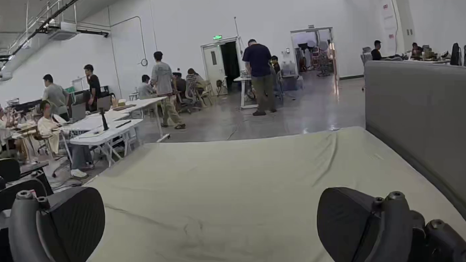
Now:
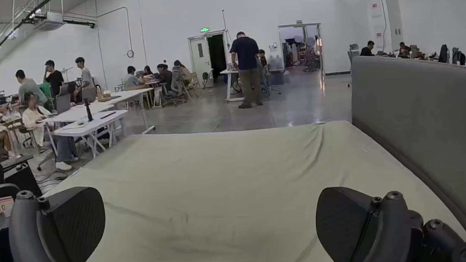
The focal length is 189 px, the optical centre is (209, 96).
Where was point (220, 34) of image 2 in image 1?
[233, 42]
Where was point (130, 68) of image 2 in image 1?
[144, 77]
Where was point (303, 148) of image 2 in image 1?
[317, 156]
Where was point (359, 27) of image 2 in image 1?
[371, 29]
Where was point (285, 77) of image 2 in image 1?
[299, 83]
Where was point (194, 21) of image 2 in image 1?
[207, 29]
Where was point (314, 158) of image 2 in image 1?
[328, 166]
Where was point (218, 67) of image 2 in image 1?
[232, 75]
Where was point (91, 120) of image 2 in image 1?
[106, 129]
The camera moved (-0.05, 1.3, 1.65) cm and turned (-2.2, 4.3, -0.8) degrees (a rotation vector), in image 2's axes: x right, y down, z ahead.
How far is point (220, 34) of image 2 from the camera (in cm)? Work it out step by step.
Same point in image 1: (233, 42)
Lens distortion: small
Without the rotation = (233, 42) rotated by (2.2, -4.3, 0.8) degrees = (220, 35)
Disparity in y = 35 − 34 = 1 px, too small to triangulate
Estimated depth ≈ 705.0 cm
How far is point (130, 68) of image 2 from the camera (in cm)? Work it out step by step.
Same point in image 1: (144, 77)
Lens distortion: too large to triangulate
Estimated depth ≈ 509.9 cm
